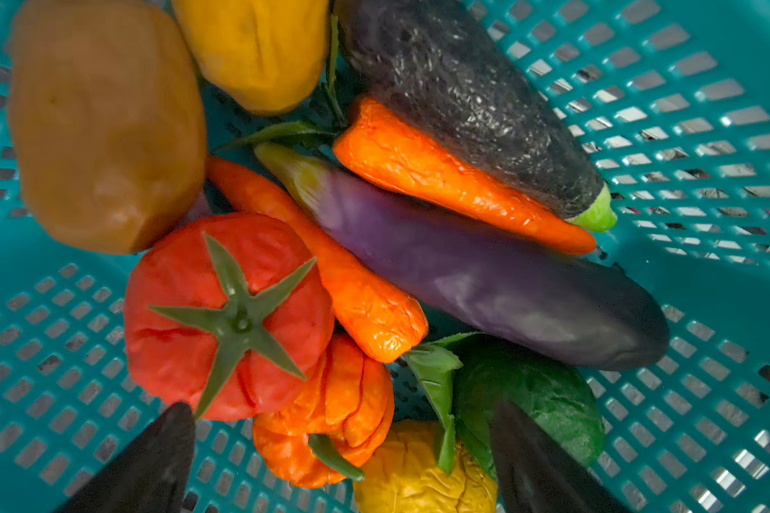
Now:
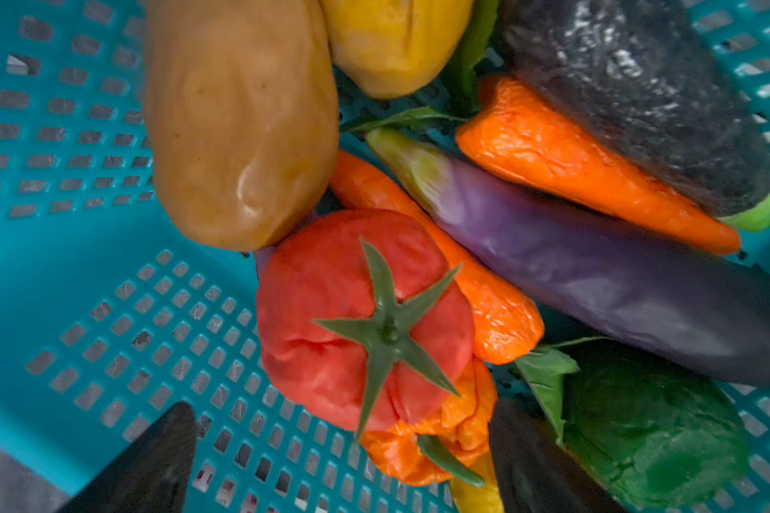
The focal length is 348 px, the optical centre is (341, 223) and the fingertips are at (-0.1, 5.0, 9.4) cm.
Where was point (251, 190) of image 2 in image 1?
[109, 193]
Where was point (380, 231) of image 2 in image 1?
[239, 230]
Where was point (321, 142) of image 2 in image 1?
[180, 150]
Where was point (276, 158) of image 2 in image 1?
[130, 163]
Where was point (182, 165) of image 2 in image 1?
[43, 169]
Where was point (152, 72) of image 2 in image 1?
[15, 86]
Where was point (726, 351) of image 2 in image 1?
[569, 337]
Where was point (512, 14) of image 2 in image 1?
[350, 41]
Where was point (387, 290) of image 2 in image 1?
[237, 282]
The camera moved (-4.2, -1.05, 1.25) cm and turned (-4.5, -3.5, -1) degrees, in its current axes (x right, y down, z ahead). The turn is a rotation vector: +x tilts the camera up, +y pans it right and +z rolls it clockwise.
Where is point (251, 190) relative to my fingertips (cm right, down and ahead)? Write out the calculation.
In image 1: (109, 193)
Lens distortion: small
With the camera's turn undone = (109, 193) rotated by (4.5, 3.5, 1) degrees = (137, 163)
Parallax in x = 137 - 251 = -114 px
Pixels from centre = 137 - 341 = -204 px
Depth = (focal length × move right - pixels from centre × move ahead) / parallax = (348 × (-4.2) - (-204) × 1.25) / (-114) = (-1461.6 - (-255)) / (-114) = -1206.6 / (-114) = 10.6 cm
Right of the camera = (x - centre x) × depth / focal length = (251 - 341) × 10.6 / 348 = -2.7 cm
Down from the camera = (y - centre y) × depth / focal length = (190 - 223) × 10.6 / 348 = -1.0 cm
Offset = (right, down, depth) - fingertips = (-2.7, -1.0, 10.6) - (-0.1, 5.0, 9.4) = (-2.6, -6.0, 1.2) cm
Would closing now pinch that exact spot? no
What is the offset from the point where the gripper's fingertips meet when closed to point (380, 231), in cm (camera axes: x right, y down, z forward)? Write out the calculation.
In image 1: (239, 230)
Lens distortion: small
With the camera's turn undone = (239, 230) rotated by (4.5, 3.5, 1) degrees = (262, 201)
Parallax in x = 262 - 380 = -118 px
Pixels from centre = 262 - 341 = -79 px
Depth = (focal length × move right - pixels from centre × move ahead) / parallax = (348 × (-4.2) - (-79) × 1.25) / (-118) = (-1461.6 - (-98.75)) / (-118) = -1362.85 / (-118) = 11.5 cm
Right of the camera = (x - centre x) × depth / focal length = (380 - 341) × 11.5 / 348 = 1.3 cm
Down from the camera = (y - centre y) × depth / focal length = (231 - 223) × 11.5 / 348 = 0.3 cm
Offset = (right, down, depth) - fingertips = (1.3, 0.3, 11.5) - (-0.1, 5.0, 9.4) = (1.4, -4.7, 2.1) cm
Would closing now pinch that exact spot? no
